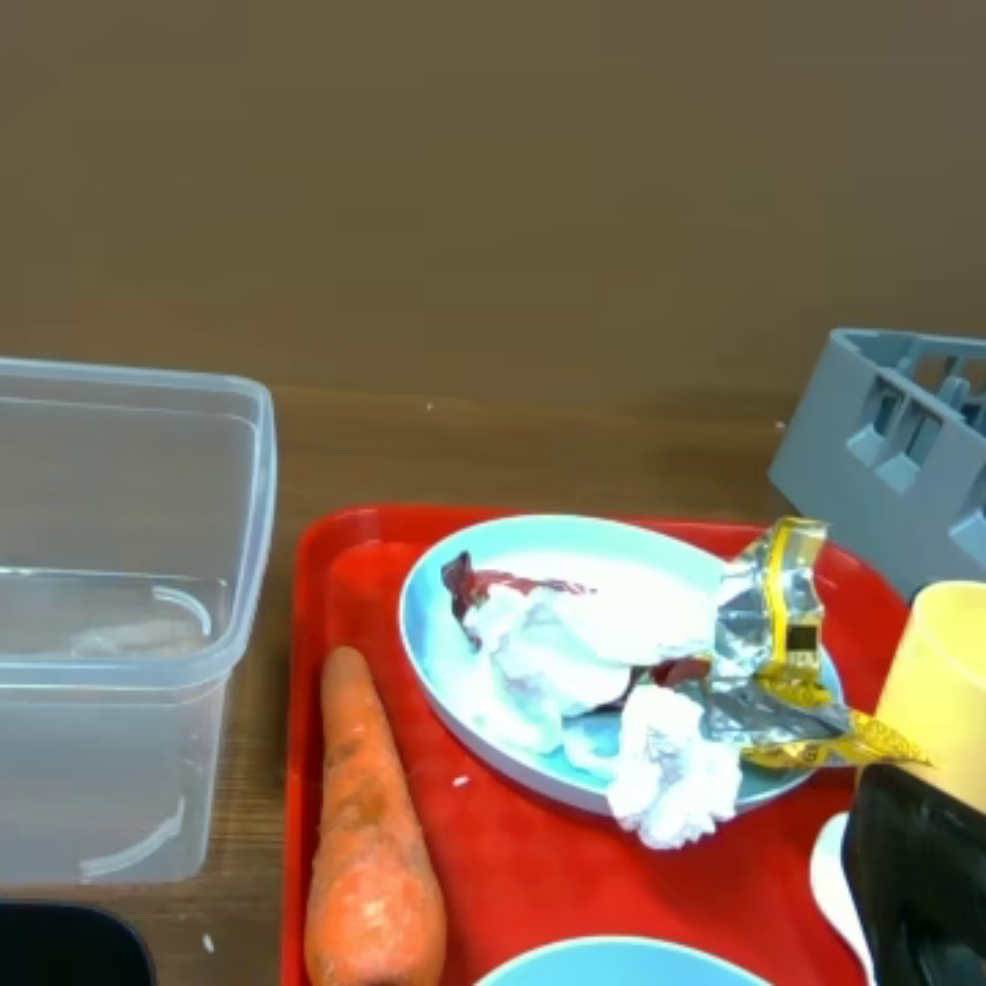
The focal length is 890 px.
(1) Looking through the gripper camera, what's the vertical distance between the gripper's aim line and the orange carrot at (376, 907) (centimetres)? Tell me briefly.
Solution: 12.4 centimetres down in the tool frame.
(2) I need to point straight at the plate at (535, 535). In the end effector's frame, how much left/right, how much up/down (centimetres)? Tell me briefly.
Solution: Shift 5.6 centimetres right and 14.0 centimetres down.
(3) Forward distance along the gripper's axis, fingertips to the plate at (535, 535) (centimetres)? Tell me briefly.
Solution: Looks like 31.8 centimetres.
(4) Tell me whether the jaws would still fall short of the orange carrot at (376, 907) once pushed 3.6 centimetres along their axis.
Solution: Yes
